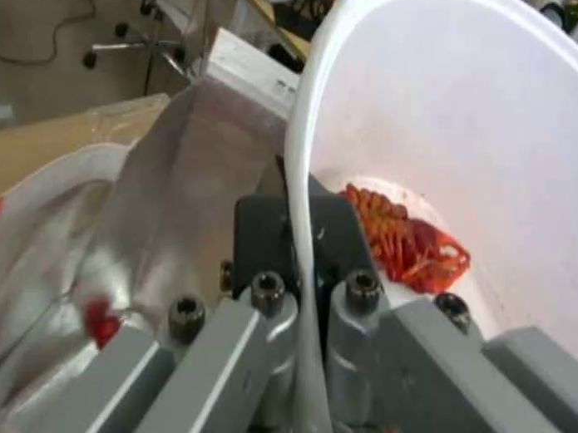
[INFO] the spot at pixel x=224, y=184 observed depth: 37.5 centimeters.
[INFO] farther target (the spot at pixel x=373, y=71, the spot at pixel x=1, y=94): The spot at pixel x=1, y=94.
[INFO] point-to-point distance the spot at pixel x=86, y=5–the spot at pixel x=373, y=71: 273.0 centimeters.
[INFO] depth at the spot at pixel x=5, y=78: 175.6 centimeters.
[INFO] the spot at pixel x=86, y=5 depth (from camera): 239.8 centimeters.
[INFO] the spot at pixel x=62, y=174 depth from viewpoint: 27.2 centimeters.
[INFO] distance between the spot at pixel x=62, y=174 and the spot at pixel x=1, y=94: 186.4 centimeters.
